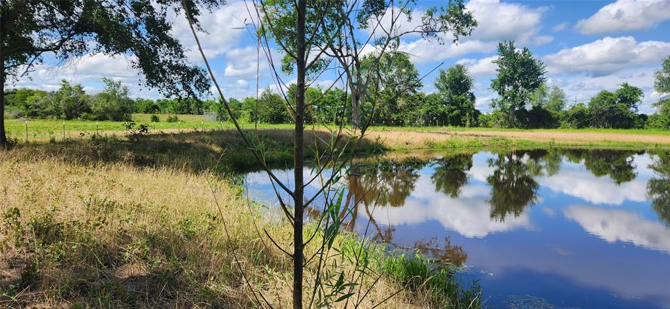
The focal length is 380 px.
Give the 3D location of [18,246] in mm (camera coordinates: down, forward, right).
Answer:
(915, 3748, -3147)

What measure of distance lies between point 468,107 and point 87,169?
179 feet

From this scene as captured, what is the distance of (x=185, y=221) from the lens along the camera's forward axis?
189 inches

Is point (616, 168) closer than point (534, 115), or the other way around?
point (616, 168)

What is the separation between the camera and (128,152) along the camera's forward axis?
9.83 m

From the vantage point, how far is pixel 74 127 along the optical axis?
28.7 metres

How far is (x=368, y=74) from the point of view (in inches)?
63.6

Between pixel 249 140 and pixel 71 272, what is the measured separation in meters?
2.74

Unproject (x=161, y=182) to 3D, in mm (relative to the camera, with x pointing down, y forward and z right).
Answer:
(515, 6816, -3143)

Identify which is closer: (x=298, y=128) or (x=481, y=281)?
(x=298, y=128)

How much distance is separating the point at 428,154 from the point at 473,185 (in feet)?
32.2

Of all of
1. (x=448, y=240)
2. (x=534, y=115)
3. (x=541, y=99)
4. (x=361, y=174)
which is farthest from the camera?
(x=541, y=99)

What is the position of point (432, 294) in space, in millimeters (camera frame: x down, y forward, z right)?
(1625, 4363, 1133)

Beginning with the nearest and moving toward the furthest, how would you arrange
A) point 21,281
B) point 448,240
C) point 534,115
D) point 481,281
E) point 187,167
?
1. point 21,281
2. point 481,281
3. point 448,240
4. point 187,167
5. point 534,115

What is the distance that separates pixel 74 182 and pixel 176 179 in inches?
72.7

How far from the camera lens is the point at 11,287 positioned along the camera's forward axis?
2959mm

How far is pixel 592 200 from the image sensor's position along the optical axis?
11375mm

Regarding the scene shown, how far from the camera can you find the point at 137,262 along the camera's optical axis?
3.76m

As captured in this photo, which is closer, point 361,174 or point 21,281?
point 361,174

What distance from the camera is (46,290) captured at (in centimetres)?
305

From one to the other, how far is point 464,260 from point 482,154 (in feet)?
64.3

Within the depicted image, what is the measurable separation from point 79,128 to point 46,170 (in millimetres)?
25132

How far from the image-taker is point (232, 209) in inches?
238
